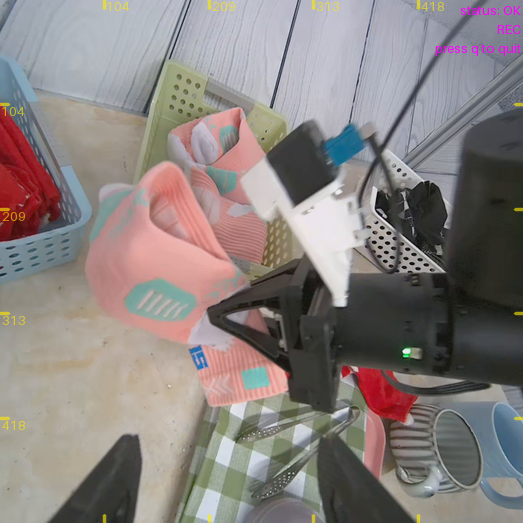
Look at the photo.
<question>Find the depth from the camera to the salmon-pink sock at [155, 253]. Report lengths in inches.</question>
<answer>About 7.1 inches</answer>
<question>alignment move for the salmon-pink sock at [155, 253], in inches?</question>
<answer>Left 1.6 inches, then up 0.7 inches</answer>
